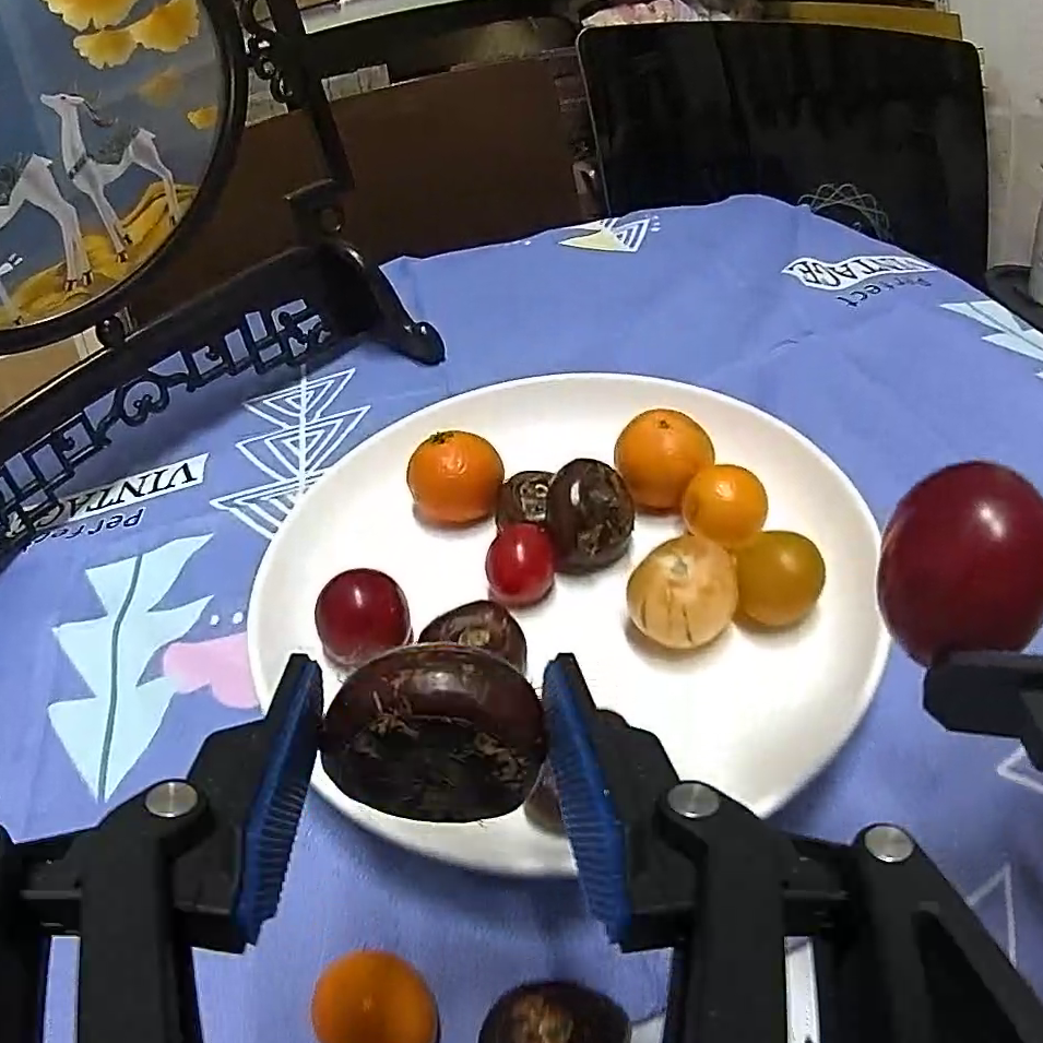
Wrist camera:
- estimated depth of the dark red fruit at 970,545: 3.3 in
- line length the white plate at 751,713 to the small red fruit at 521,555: 4.3 in
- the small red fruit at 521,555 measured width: 1.1 in
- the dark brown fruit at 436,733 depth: 4.1 in
